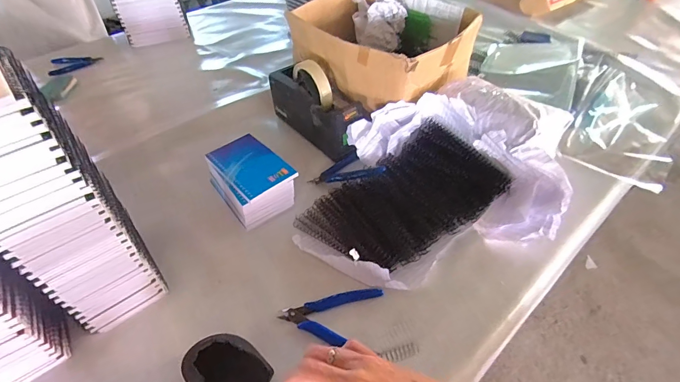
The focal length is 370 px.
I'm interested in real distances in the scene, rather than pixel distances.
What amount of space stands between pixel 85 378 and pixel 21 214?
0.20 m

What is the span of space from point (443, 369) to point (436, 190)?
24.6cm

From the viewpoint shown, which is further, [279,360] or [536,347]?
[536,347]

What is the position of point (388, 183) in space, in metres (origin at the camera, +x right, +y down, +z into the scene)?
(0.074, -0.011, 0.555)

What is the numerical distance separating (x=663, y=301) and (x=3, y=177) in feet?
5.27

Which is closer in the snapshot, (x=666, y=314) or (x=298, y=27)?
(x=298, y=27)

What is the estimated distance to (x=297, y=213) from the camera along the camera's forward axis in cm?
53.7

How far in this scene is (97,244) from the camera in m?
0.38

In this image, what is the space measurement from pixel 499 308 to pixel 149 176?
0.58 meters

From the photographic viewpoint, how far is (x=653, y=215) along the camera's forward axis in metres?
1.40

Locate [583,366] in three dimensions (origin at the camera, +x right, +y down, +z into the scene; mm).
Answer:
(716, 515, 1096)

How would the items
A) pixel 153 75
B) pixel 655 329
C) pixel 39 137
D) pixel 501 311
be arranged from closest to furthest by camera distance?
pixel 39 137 < pixel 501 311 < pixel 153 75 < pixel 655 329

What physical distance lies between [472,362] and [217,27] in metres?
1.06

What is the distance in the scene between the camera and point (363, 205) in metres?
0.54

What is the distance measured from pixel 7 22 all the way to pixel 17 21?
0.02 metres

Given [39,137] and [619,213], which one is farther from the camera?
[619,213]

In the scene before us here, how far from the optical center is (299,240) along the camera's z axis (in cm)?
50.6

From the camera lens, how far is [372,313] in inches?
17.17

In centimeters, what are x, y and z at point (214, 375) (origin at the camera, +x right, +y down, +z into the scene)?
(-12.5, 18.4, 36.7)

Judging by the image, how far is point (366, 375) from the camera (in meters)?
0.29

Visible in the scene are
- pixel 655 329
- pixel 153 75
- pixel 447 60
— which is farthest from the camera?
pixel 655 329

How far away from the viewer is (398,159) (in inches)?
23.03

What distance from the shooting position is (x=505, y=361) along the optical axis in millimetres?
1116
